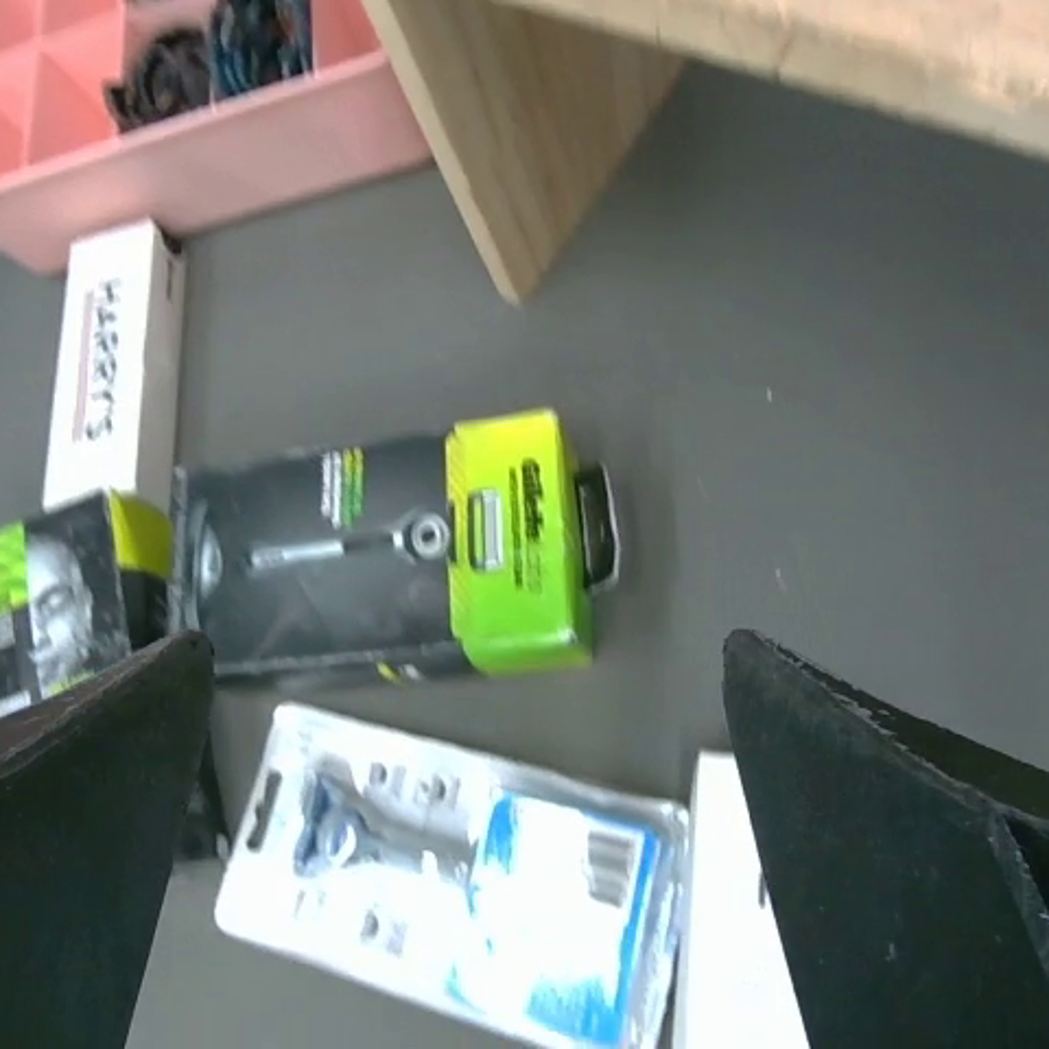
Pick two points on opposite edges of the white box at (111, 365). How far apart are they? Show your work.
Real size ≈ 6.5 cm
Endpoints: (58, 362), (178, 370)
Apparent size = √((178 - 58)² + (370 - 362)²) = 120 px
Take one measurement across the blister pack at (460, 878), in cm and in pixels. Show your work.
Real size ≈ 10.4 cm
Endpoints: (428, 1005), (493, 756)
Apparent size = √((493 - 428)² + (1005 - 756)²) = 257 px
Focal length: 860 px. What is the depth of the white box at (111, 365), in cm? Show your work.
Depth = focal length × real size / apparent size = 860 × 6.5 / 120 = 46.6 cm
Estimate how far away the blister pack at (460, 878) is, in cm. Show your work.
Depth = focal length × real size / apparent size = 860 × 10.4 / 257 = 34.8 cm
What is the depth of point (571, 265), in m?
0.44
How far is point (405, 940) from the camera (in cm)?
36.1
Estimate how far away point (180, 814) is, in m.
0.13
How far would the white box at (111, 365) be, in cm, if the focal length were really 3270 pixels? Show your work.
Depth = focal length × real size / apparent size = 3270 × 6.5 / 120 = 177.1 cm
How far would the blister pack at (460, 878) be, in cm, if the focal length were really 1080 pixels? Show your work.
Depth = focal length × real size / apparent size = 1080 × 10.4 / 257 = 43.7 cm
